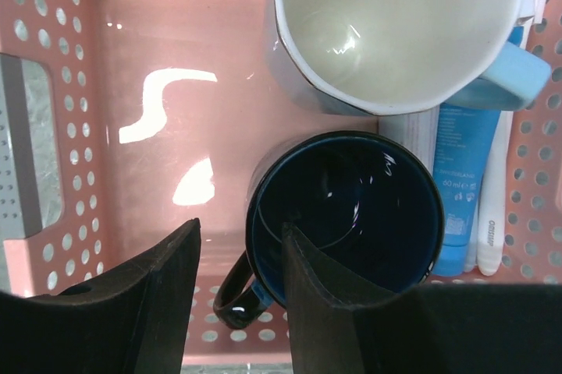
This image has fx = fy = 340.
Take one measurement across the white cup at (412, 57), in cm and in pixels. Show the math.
Physical size ≈ 13.6 cm
Edges: (267, 57), (536, 57)
Apparent size = 536 − 267 = 269 px
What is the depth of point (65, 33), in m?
0.177
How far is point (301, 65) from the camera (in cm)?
11.2
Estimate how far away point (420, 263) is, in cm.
15.5
